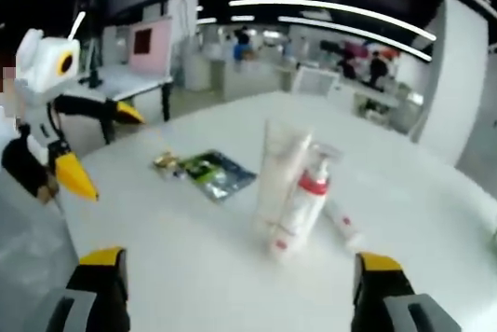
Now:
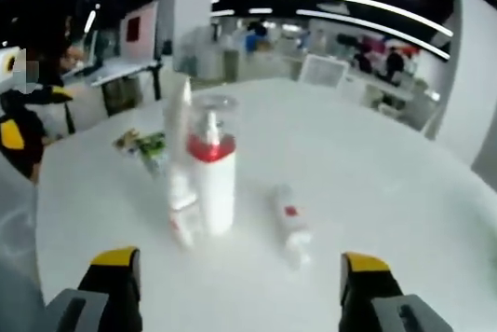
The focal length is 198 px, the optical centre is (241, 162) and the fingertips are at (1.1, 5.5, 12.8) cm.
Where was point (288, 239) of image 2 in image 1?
[348, 242]
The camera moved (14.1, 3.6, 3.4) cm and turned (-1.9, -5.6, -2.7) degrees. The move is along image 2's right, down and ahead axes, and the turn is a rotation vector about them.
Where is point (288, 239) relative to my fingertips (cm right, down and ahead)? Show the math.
In image 1: (348, 242)
Lens distortion: too large to triangulate
Estimated depth ≈ 22.4 cm
Right of the camera ≈ 5.7 cm
Down from the camera ≈ 9.4 cm
From the fingertips = (right, down, depth) − fingertips = (5.7, 9.4, 22.4) − (1.1, 5.5, 12.8) = (4.6, 3.9, 9.6) cm
Is that point where the fingertips would close? no
